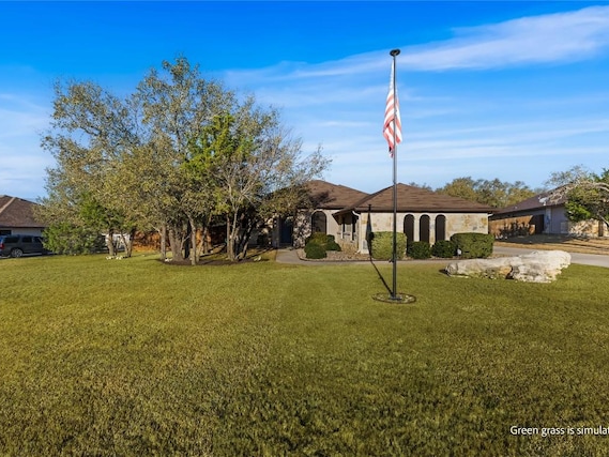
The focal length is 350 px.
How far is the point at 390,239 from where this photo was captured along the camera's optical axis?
55.8 feet

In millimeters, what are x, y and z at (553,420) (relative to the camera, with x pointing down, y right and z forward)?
(1795, 2334, 3286)

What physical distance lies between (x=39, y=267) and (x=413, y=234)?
20.6 metres

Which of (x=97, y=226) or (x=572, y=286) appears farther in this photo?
(x=97, y=226)

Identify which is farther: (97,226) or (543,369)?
(97,226)

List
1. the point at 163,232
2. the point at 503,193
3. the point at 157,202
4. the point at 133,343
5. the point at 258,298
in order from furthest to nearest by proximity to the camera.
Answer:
the point at 503,193, the point at 163,232, the point at 157,202, the point at 258,298, the point at 133,343

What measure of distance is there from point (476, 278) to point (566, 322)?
16.3 ft

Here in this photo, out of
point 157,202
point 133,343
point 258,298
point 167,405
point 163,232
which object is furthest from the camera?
point 163,232

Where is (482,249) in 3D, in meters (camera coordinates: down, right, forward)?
(1.11, 9.15, 18.02)

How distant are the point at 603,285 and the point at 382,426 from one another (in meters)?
10.5

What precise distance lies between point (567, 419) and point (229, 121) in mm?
14978

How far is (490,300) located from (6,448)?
8673mm

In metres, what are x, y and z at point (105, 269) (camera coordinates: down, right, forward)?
(1.84, -9.00, 15.48)

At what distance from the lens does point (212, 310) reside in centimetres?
745

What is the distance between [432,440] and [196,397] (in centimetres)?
237

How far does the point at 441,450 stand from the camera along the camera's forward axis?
9.43 feet

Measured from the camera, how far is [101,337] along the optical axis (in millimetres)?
5718

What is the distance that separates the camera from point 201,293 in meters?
9.40

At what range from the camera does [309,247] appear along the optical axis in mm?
18414

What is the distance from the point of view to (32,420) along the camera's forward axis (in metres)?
3.29

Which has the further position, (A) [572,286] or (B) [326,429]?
(A) [572,286]

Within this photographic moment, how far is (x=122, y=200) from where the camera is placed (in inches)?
600

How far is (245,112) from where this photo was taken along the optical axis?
16360 millimetres
